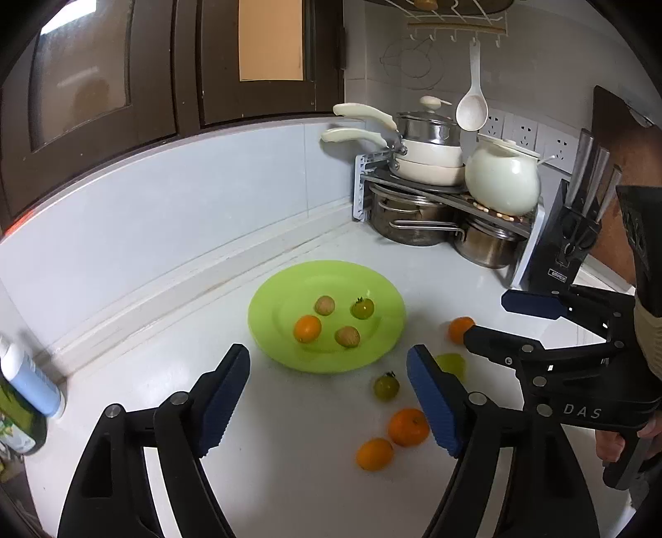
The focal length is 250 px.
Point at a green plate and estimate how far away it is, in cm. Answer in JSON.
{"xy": [385, 298], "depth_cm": 37.6}
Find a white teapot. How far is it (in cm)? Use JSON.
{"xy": [502, 185], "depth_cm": 32.9}
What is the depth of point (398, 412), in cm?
22.3
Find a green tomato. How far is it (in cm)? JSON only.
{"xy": [363, 308], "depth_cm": 34.3}
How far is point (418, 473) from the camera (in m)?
0.187
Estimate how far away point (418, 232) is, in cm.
50.1
